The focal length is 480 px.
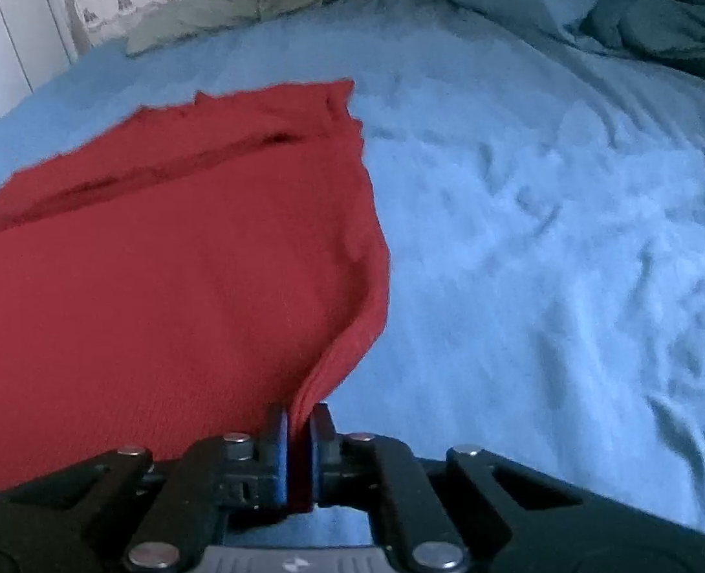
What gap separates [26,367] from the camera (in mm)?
230

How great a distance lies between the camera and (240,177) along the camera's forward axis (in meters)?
0.358

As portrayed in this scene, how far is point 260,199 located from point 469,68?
0.317m

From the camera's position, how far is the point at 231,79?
0.660 meters

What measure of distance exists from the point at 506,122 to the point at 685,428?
291 millimetres

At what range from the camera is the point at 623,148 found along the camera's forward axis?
31.7cm

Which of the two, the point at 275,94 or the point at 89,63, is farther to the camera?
the point at 89,63

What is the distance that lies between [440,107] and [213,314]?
295 mm

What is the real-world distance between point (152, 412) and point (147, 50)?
1.359m

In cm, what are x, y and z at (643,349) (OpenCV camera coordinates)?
(12.9, 2.5, 18.2)

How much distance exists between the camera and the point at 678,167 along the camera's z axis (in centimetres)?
28.9

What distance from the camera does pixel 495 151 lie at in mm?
334

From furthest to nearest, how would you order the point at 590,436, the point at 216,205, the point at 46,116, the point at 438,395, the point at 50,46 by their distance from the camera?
the point at 50,46 → the point at 46,116 → the point at 216,205 → the point at 438,395 → the point at 590,436

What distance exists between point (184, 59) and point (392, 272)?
92.7cm

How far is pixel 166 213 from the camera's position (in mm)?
335

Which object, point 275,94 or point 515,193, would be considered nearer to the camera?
point 515,193

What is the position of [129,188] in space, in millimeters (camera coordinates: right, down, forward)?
(-202, -93, 401)

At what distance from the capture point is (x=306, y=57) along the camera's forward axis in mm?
672

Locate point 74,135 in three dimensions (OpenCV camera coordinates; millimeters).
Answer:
(-421, -241, 625)

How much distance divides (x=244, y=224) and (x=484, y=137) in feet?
0.645

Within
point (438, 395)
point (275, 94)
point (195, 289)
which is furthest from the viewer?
point (275, 94)

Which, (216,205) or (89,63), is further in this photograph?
(89,63)

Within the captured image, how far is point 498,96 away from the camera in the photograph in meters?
0.417
